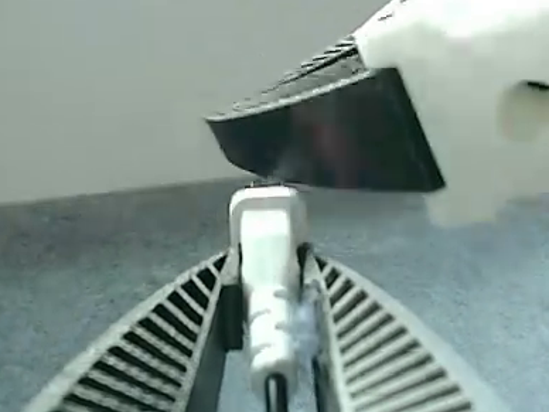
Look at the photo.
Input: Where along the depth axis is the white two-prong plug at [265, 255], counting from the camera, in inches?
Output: The white two-prong plug at [265, 255] sits about 5 in away.
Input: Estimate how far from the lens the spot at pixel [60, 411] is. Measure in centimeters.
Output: I'd say 9 cm.
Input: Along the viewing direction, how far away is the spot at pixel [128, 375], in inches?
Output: The camera is 4 in from the spot at pixel [128, 375].
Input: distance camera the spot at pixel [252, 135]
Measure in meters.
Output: Around 0.16 m.
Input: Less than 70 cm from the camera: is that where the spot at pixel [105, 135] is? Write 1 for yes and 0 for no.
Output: 1
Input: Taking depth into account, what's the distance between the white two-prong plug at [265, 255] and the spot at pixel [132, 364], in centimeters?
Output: Estimated: 4 cm.
